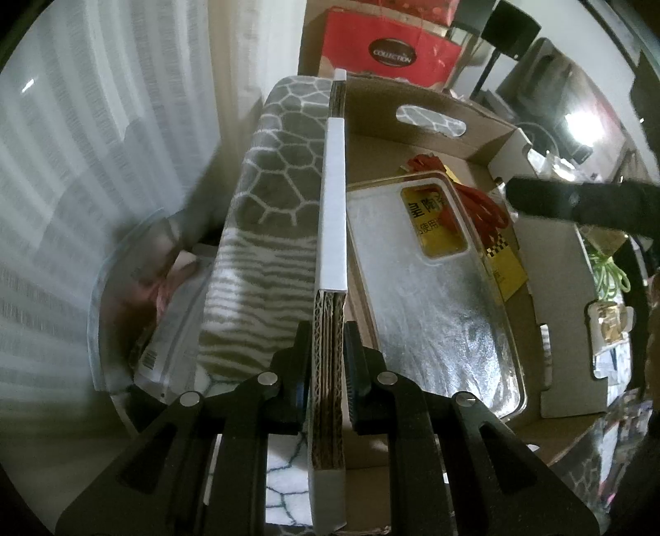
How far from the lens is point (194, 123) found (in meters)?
0.269

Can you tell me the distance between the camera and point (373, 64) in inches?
17.58

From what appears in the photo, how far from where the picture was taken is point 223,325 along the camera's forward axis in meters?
0.134

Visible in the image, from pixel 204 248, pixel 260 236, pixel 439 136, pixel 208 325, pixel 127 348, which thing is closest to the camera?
pixel 208 325

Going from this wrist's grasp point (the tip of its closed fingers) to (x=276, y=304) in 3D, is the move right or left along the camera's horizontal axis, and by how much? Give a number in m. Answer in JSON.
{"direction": "left", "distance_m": 0.030}

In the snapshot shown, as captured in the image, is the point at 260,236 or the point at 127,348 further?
the point at 127,348

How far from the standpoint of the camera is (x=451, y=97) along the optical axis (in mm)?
161

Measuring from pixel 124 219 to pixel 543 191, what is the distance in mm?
426

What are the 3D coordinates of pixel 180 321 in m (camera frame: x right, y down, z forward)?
(-0.227, 0.073, 0.335)

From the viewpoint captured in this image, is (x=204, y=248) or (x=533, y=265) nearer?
(x=533, y=265)

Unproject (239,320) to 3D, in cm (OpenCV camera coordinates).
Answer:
(-5.1, 2.7, 13.7)

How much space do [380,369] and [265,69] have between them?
35.5cm

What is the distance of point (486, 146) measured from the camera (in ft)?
0.645

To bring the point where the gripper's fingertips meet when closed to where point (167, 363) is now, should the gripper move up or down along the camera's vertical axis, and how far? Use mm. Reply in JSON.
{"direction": "down", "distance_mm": 94}

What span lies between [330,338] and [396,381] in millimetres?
27

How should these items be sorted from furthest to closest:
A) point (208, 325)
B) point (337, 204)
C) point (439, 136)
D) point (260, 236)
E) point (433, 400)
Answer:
1. point (439, 136)
2. point (260, 236)
3. point (208, 325)
4. point (337, 204)
5. point (433, 400)

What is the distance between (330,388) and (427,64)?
0.683m

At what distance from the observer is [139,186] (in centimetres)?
26.0

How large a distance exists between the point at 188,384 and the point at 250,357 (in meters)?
0.249

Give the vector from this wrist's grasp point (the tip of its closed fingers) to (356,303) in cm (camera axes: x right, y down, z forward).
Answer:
(1.5, -1.8, 1.4)

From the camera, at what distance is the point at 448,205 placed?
15.9cm

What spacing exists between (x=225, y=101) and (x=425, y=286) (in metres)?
0.341

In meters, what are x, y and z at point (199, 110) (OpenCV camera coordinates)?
(-0.175, -0.218, 0.258)

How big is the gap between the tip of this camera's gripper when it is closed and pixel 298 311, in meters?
0.026

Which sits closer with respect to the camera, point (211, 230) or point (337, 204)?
point (337, 204)

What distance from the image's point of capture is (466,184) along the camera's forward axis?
0.202 metres

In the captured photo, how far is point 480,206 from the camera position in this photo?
0.503 ft
